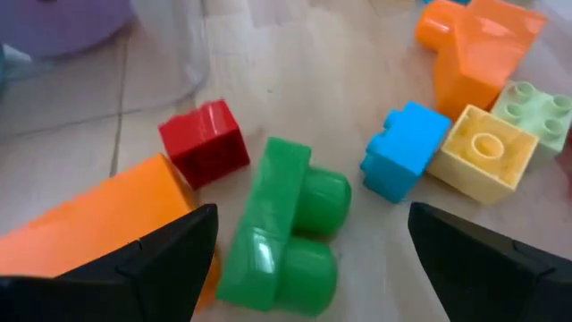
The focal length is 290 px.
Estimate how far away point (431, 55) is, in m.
0.18
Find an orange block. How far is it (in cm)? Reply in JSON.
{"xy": [481, 34], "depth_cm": 14.5}
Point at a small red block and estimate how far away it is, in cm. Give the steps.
Location: (201, 137)
Edge pixels: (171, 159), (238, 127)
Size in the image = sqrt((238 - 171)^2 + (159 - 127)^2) = 74 px
Physical size ≈ 3.0 cm
Depth = focal length * physical size / size in the image = 290 * 3.0 / 74 = 11.8 cm
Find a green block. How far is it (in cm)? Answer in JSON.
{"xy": [537, 111], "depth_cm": 13.4}
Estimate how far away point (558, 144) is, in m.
0.12
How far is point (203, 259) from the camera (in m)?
0.09
